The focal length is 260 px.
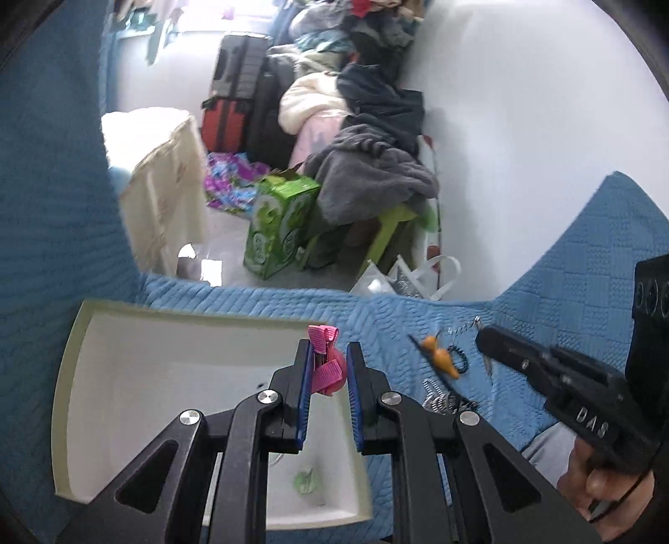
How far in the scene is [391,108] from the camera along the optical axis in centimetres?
79.1

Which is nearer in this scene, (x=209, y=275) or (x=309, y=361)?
(x=309, y=361)

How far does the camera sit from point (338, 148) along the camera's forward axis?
0.732 metres

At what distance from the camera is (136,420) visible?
0.193m

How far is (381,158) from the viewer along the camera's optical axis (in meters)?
0.656

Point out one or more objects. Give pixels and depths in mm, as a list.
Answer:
- open pale box (138, 368): 231 mm
- orange gourd pendant (441, 356): 368 mm
- pink ribbon bow hair clip (325, 361): 122 mm

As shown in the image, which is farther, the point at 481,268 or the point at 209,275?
the point at 209,275

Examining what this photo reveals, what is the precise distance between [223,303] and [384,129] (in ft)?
2.456

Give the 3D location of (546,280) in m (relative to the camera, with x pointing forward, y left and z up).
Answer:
(0.426, -0.489, 0.001)

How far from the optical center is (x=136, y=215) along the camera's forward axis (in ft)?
1.087

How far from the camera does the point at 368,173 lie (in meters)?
0.667

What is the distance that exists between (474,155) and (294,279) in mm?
816

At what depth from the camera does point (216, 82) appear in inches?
39.07

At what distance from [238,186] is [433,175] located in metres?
0.947

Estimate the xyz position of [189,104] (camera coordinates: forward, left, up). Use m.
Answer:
(1.513, 1.141, 1.444)

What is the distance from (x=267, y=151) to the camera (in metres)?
1.303

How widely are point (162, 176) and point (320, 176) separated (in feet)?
1.724

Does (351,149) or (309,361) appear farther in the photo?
(351,149)
